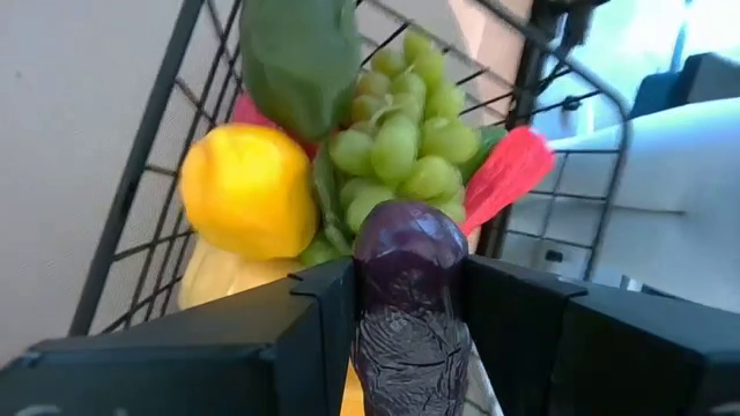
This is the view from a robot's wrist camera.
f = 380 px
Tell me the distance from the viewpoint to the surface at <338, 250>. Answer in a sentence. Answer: The range from the camera to the surface at <338, 250> is 15.6 cm.
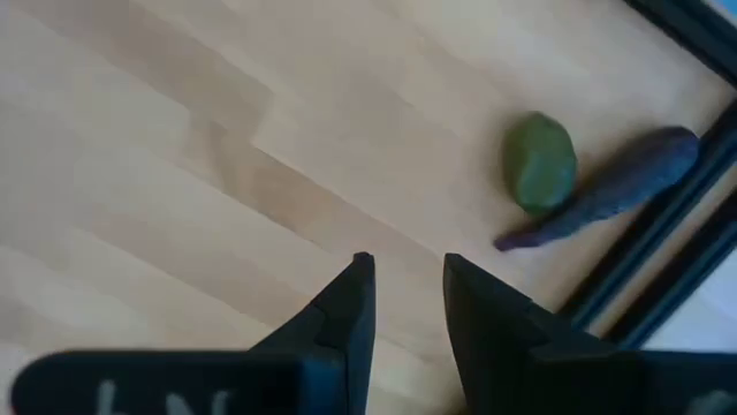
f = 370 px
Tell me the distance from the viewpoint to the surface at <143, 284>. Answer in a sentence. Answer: The range from the camera to the surface at <143, 284> is 33.7 cm.
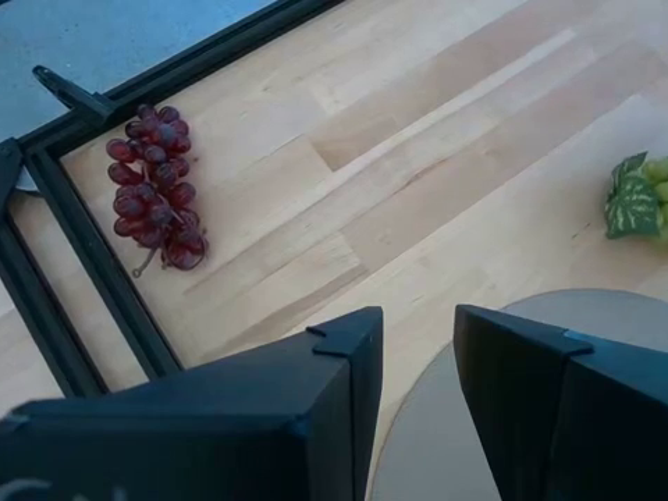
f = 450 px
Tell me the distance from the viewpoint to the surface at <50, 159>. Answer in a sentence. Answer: The range from the camera to the surface at <50, 159> is 38.9 cm.
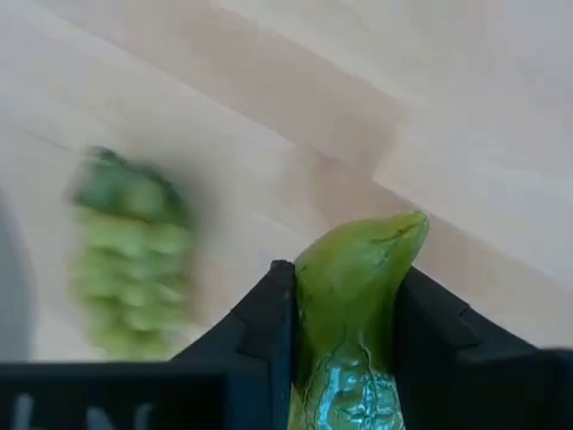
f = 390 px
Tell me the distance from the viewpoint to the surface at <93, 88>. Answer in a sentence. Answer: The range from the camera to the surface at <93, 88> is 24.7 cm.
